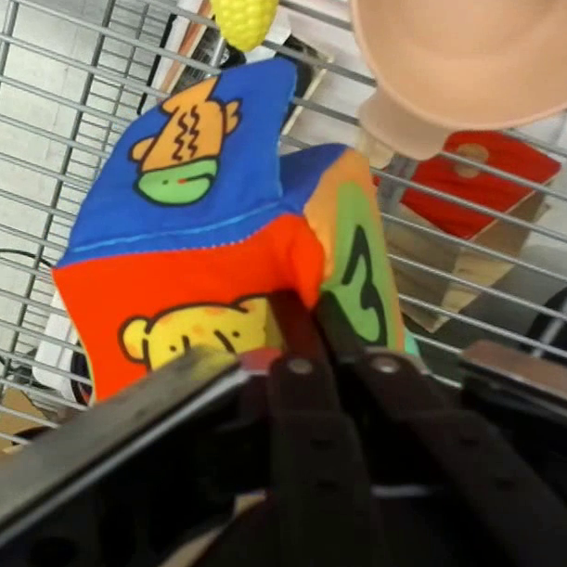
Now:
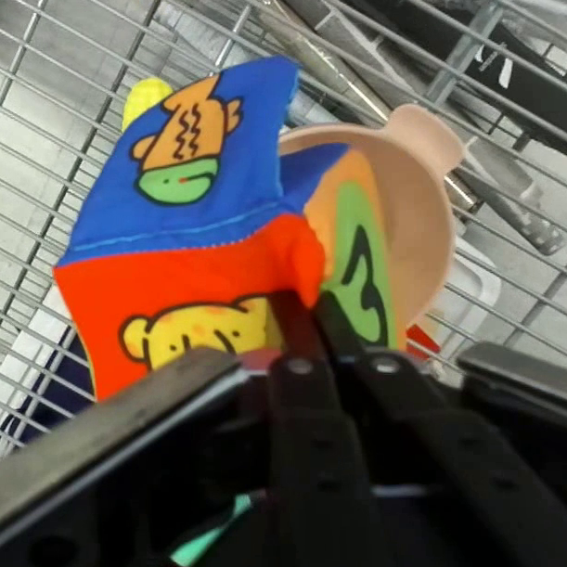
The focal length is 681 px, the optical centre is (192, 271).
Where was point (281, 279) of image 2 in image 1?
moved
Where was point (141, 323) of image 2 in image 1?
moved
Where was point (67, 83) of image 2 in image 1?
out of view
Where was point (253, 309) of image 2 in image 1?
moved
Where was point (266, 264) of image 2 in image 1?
moved
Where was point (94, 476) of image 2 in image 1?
on the gripper
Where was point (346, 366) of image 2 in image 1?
on the gripper
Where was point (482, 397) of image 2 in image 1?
on the gripper
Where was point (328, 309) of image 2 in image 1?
on the gripper
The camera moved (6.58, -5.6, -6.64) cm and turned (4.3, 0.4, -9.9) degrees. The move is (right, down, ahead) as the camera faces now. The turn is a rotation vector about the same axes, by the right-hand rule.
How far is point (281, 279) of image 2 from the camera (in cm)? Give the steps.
Same point in image 1: it moved, so can't triangulate
Depth ≈ 16.6 cm
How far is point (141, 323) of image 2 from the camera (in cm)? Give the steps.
Same point in image 1: it moved, so can't triangulate
Depth ≈ 18.5 cm
